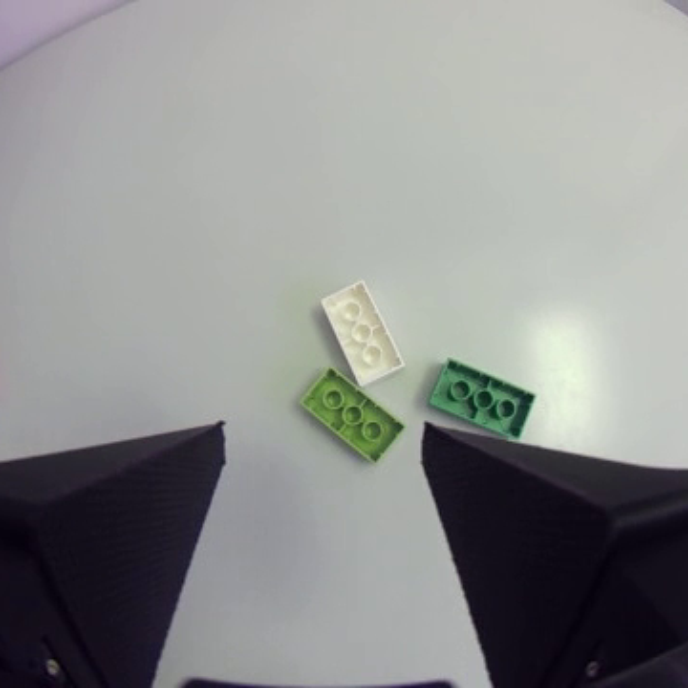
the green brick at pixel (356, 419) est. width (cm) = 3
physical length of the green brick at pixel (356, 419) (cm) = 6
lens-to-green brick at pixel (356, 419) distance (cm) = 27
